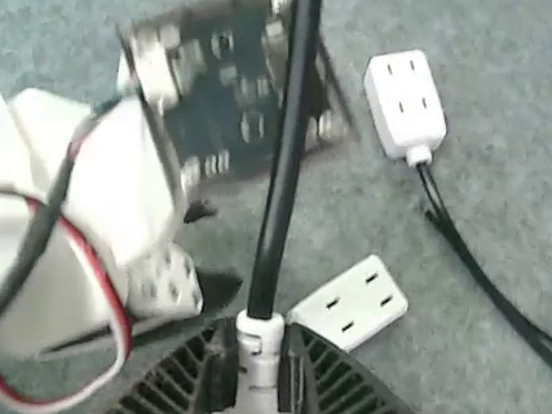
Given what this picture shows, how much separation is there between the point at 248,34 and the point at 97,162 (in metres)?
0.045

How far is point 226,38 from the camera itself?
119 mm

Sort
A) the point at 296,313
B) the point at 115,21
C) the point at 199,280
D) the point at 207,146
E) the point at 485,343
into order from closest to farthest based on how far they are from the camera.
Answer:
1. the point at 207,146
2. the point at 199,280
3. the point at 296,313
4. the point at 485,343
5. the point at 115,21

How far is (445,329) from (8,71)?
244mm

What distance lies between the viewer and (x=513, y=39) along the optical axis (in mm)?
336

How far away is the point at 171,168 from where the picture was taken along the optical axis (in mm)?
117

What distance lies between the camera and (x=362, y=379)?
0.352 ft

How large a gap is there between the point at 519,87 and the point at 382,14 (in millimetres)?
86

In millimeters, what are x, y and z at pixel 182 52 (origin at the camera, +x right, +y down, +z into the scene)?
(-18, -30, 118)

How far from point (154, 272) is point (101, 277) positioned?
0.084 ft

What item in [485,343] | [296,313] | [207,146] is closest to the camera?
[207,146]

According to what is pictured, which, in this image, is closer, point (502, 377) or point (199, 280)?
point (199, 280)

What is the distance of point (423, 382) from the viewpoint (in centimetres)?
26.6

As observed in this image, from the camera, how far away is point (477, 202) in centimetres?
30.0

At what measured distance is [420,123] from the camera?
28.6 cm

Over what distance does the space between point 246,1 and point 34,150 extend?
6.3cm

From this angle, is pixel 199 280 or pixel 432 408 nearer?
pixel 199 280

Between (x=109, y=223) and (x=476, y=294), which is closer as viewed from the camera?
(x=109, y=223)

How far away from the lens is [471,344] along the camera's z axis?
27.5 cm

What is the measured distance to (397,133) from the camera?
0.933 ft

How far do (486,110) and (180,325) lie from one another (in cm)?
21.5

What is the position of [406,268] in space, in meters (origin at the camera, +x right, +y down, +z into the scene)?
(0.064, 0.030, 0.283)

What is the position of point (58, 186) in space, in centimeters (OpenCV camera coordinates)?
(-4.8, -0.4, 13.2)
